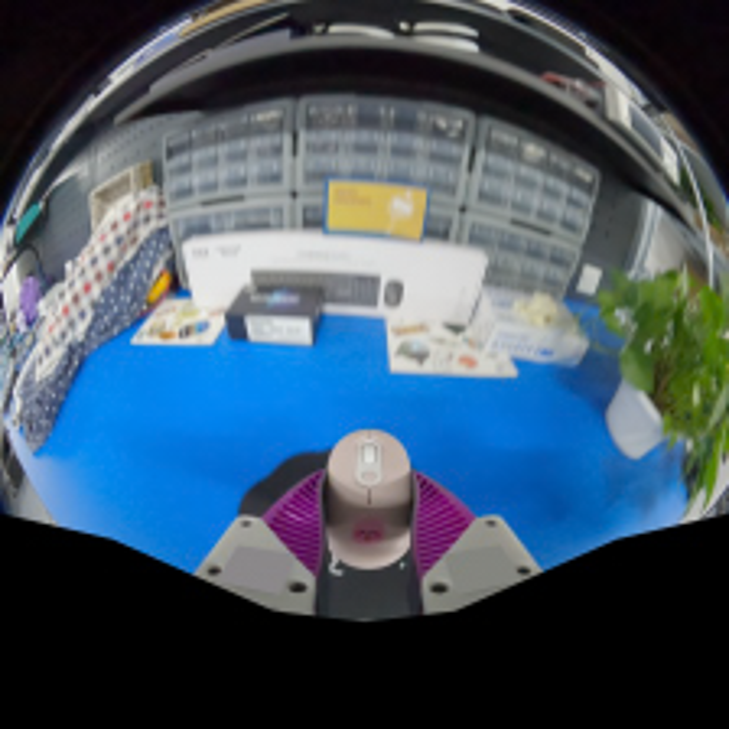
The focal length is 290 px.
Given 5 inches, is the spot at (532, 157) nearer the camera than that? No.
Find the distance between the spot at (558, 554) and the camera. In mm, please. 203 millimeters.
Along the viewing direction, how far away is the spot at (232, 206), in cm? 42.7 centimeters.
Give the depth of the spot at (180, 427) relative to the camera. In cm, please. 30.3 centimeters.
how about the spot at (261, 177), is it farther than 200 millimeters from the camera Yes.
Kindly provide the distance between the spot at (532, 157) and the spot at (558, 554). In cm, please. 59.2 centimeters.
